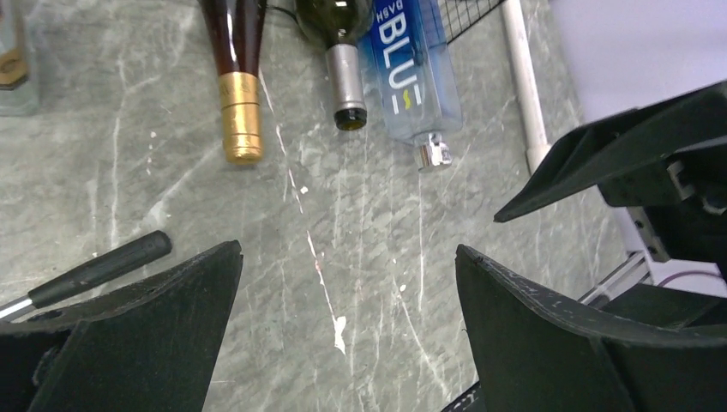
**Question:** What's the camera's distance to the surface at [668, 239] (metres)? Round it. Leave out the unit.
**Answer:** 0.23

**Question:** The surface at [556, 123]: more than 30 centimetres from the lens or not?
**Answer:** yes

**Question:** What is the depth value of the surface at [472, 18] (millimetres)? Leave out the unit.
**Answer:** 535

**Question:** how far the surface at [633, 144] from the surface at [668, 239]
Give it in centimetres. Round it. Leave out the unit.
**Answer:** 9

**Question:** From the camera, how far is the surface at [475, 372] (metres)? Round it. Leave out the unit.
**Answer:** 0.42

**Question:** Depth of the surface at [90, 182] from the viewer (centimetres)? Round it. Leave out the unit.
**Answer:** 25

